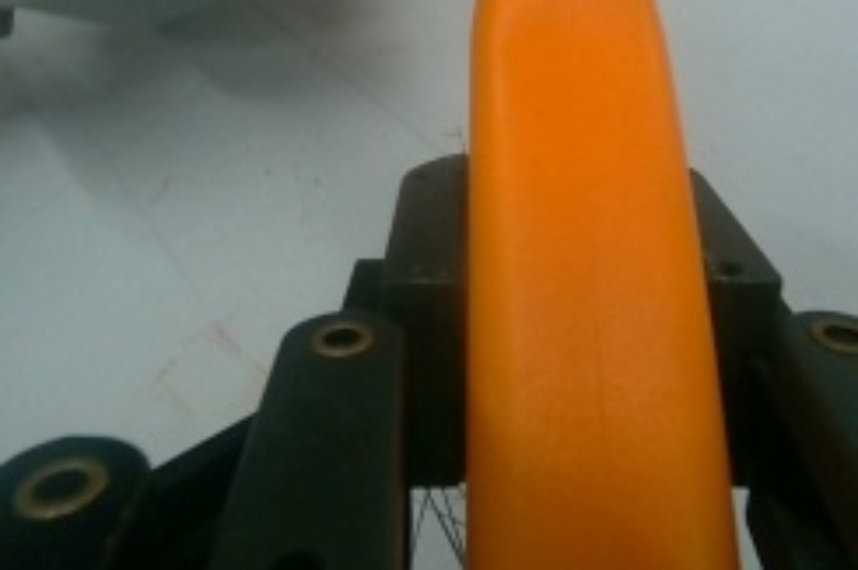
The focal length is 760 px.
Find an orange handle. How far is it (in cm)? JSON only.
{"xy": [600, 484], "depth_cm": 6.5}
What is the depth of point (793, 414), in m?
0.067
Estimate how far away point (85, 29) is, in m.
0.379
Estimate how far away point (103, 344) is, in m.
0.251
